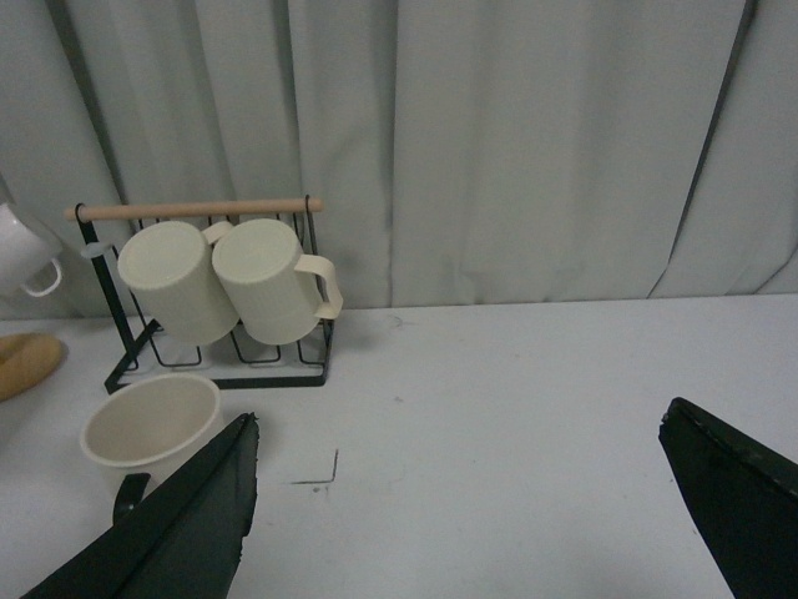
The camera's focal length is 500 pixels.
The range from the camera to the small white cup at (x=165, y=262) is 41.4 cm.
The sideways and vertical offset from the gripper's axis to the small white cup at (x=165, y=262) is 20.5 cm left and 10.6 cm down.
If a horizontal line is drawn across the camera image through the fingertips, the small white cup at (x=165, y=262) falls above it.
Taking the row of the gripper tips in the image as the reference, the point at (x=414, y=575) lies below it.
